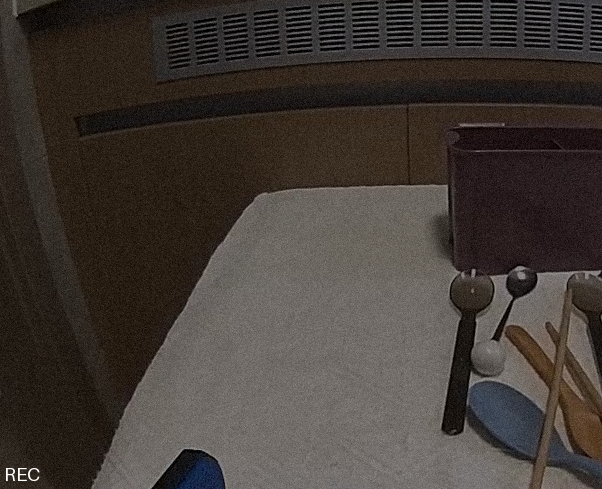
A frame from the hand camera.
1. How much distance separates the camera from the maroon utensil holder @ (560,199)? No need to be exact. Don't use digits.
Thirty-nine centimetres
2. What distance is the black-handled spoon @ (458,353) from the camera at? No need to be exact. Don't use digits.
Thirty-four centimetres
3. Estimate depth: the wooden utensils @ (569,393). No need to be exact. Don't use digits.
Twenty-eight centimetres
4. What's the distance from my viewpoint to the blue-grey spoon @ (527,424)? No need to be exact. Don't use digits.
Twenty-six centimetres
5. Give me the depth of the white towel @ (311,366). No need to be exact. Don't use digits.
Thirty-six centimetres
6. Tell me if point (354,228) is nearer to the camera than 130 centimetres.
Yes
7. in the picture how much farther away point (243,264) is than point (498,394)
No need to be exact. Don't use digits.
Twenty-two centimetres
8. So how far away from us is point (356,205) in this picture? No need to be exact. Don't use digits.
Sixty centimetres
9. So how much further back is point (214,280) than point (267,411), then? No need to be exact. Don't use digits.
Sixteen centimetres
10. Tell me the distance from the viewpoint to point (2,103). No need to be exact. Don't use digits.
Sixty-three centimetres
